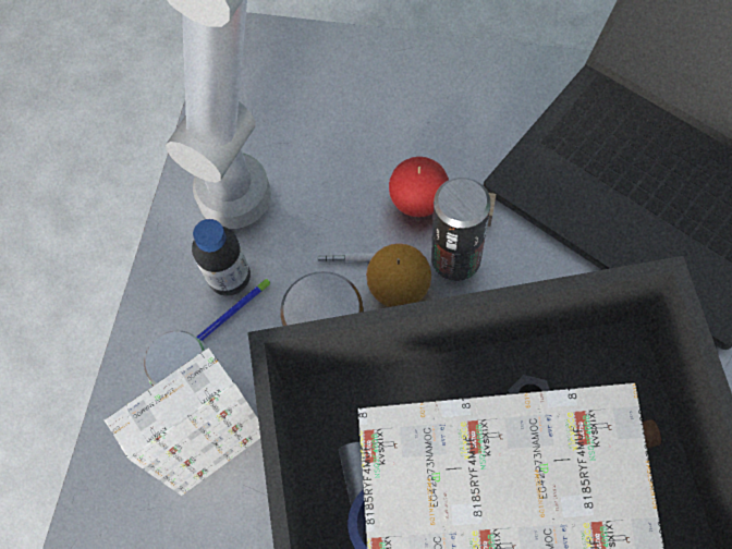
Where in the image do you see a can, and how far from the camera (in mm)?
(459, 228), 806 mm

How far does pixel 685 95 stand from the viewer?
3.151ft

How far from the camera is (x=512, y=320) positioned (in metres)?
0.835

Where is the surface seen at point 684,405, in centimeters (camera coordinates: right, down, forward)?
(29.7, 12.2, 81.7)

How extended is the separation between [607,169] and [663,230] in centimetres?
9.1

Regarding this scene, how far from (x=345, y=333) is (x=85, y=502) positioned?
0.314m

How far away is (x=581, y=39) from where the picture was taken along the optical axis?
1786mm

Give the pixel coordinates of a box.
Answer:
(186, 424)

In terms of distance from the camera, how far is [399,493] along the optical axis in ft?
2.396

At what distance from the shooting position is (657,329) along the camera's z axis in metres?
0.854

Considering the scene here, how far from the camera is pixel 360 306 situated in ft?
2.891

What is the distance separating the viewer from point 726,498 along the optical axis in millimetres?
758

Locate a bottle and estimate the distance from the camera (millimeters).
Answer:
(220, 257), 857 millimeters

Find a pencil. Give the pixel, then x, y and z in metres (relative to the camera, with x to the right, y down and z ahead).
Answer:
(233, 309), at (-0.140, 0.037, 0.915)

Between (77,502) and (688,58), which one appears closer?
(77,502)

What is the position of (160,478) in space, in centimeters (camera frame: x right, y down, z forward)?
(-18.3, 18.2, 77.1)

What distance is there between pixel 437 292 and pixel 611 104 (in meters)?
0.300

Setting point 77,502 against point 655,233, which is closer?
point 77,502

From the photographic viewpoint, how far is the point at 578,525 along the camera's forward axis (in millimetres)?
703

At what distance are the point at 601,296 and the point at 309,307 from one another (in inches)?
11.22
